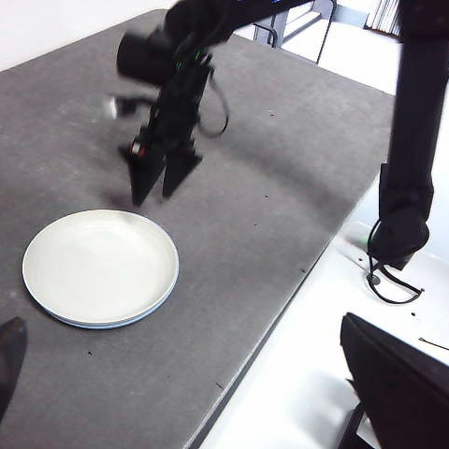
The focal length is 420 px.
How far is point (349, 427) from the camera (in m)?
0.464
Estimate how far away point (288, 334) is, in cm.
54.9
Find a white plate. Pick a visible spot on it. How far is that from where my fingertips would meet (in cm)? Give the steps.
Where the fingertips would meet: at (189, 327), depth ≈ 12.3 cm
White plate: at (100, 268), depth ≈ 59.6 cm
Forward = object depth - fingertip depth = 59.6 - 12.3 = 47.3 cm
Right of the fingertips ≈ -12.1 cm
Down from the fingertips ≈ 3.2 cm
Distance = √(forward² + right² + down²) = √(47.3² + (-12.1)² + 3.2²) = 48.9 cm
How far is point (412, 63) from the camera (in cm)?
50.3
